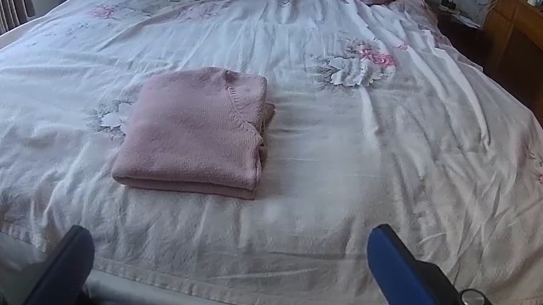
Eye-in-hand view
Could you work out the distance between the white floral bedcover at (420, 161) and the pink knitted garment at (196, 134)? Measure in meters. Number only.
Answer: 0.389
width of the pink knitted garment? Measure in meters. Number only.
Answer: 0.225
